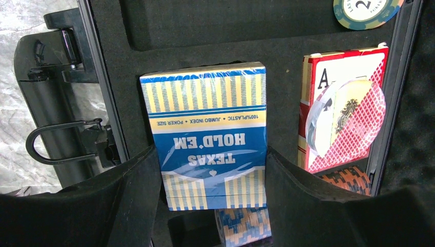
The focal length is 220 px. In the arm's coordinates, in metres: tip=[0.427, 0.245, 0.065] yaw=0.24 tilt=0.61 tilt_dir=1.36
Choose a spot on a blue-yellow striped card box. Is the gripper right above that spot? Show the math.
Blue-yellow striped card box: at (205, 103)
Spot straight below the gripper: (212, 150)
Gap right in the image ~ -0.008 m
Gap up in the image ~ 0.038 m
Image right, in the arm's axes = (cos(yaw), sin(yaw)) = (cos(0.24), sin(0.24)) = (0.971, 0.238)
Image up, in the arm's axes = (-sin(yaw), cos(yaw)) = (-0.238, 0.971)
Move = gap right * image right + gap up * image up = -0.008 * (0.971, 0.238) + 0.038 * (-0.238, 0.971) = (-0.017, 0.035) m
Goal = tip + move = (0.427, 0.245) + (-0.017, 0.035) = (0.410, 0.280) m
Length of the move = sqrt((-0.017)**2 + 0.035**2) = 0.039 m
Lined up (within 0.02 m)? 0.039 >= 0.02, so no
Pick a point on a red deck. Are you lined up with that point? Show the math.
Red deck: at (341, 113)
Spot straight below the gripper: (212, 150)
Gap right in the image ~ 0.091 m
Gap up in the image ~ 0.021 m
Image right, in the arm's axes = (cos(yaw), sin(yaw)) = (cos(0.24), sin(0.24)) = (0.971, 0.238)
Image up, in the arm's axes = (-sin(yaw), cos(yaw)) = (-0.238, 0.971)
Move = gap right * image right + gap up * image up = 0.091 * (0.971, 0.238) + 0.021 * (-0.238, 0.971) = (0.083, 0.042) m
Goal = tip + move = (0.427, 0.245) + (0.083, 0.042) = (0.510, 0.287) m
Length of the move = sqrt(0.083**2 + 0.042**2) = 0.093 m
Lined up (within 0.02 m)? 0.093 >= 0.02, so no
